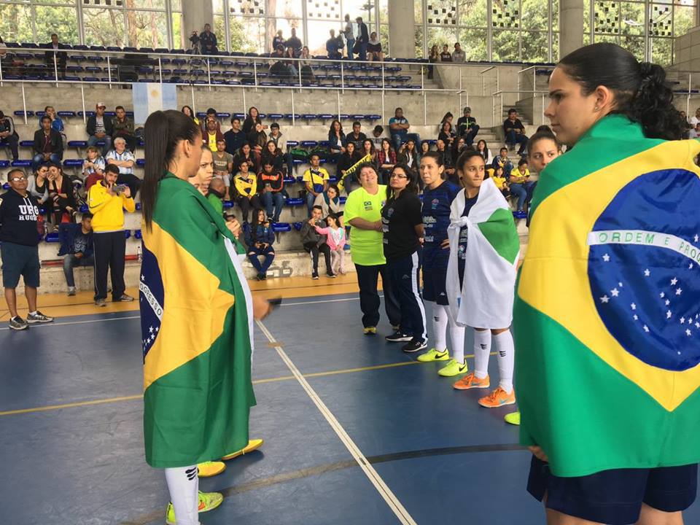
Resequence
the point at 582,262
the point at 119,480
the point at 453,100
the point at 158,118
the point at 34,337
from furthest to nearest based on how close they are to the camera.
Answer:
the point at 453,100, the point at 34,337, the point at 119,480, the point at 158,118, the point at 582,262

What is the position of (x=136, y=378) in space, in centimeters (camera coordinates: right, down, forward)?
(-185, 100, 508)

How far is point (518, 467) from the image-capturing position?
10.8 ft

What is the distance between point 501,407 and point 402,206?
2.25m

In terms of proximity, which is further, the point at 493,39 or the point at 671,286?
the point at 493,39

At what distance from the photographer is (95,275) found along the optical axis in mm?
8477

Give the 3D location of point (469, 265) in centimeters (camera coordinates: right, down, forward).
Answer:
(88, 2, 434)

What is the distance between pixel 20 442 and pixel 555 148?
3.91 metres

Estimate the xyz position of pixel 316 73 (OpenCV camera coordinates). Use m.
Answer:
(-1.04, -5.91, 18.33)

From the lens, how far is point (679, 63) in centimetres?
2370

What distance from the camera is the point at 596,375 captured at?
1357 mm

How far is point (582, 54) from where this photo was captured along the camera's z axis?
4.79 ft

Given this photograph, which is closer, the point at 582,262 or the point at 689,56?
the point at 582,262

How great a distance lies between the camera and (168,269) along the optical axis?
7.56 feet

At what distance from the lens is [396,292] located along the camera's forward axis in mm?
5922

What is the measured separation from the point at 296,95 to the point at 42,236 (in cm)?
901

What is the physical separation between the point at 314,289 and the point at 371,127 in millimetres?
8011

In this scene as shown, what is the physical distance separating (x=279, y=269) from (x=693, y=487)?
360 inches

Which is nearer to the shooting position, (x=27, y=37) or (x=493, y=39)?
(x=27, y=37)

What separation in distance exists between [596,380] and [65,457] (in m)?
3.32

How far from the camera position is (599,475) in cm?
137

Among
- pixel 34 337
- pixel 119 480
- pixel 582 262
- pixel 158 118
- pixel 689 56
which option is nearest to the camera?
pixel 582 262

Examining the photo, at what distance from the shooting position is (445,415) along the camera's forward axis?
4066mm
